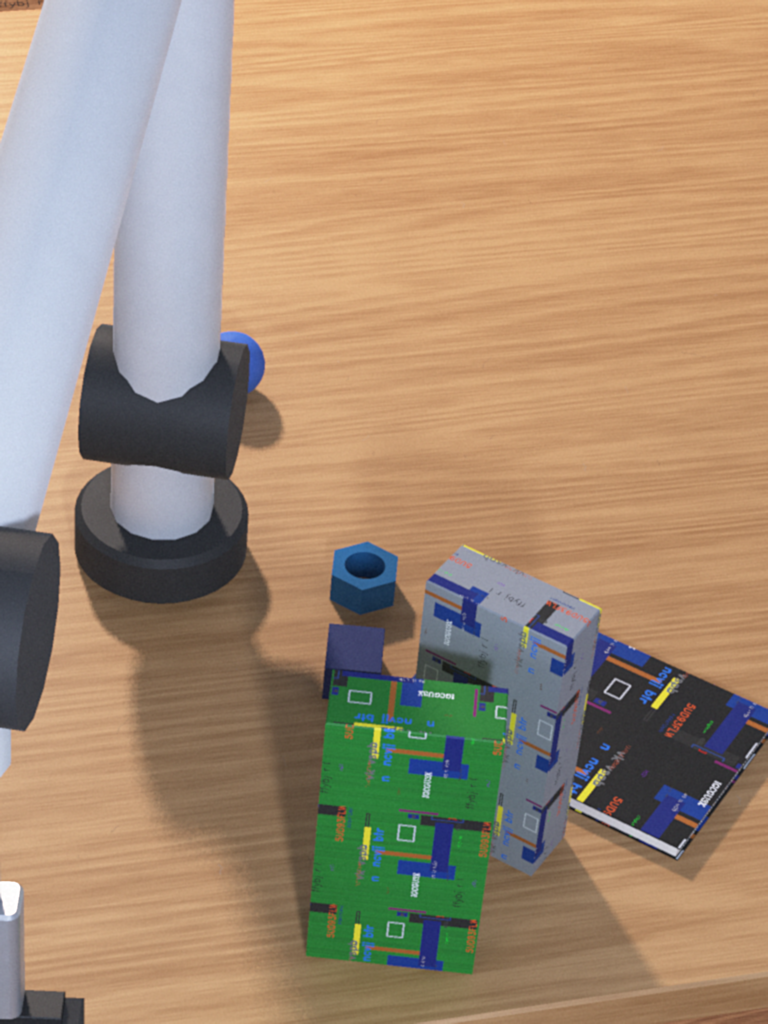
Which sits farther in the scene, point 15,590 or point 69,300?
point 69,300

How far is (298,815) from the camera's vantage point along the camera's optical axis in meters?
1.584

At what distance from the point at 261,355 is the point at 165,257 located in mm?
289

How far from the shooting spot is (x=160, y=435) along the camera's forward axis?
1.636 m

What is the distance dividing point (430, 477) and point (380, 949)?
0.406 meters

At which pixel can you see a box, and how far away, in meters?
(405, 820), 1.435 meters

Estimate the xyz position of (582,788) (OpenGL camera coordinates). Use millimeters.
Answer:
(111, -154, -1602)

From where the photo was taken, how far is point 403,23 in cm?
223.9

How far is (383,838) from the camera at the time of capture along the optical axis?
4.738 feet

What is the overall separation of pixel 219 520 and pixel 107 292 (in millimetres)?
287

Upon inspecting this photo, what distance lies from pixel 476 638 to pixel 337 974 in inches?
7.52

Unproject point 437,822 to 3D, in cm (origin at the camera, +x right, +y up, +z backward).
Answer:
(2.7, -15.5, -143.4)

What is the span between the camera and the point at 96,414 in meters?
1.635

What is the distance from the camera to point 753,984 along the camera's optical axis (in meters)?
1.524

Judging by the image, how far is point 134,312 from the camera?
1.596 metres

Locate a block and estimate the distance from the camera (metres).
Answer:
(352, 651), 1.651 metres

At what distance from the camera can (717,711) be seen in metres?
1.658

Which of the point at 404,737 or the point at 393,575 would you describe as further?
the point at 393,575

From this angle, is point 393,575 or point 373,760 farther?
point 393,575
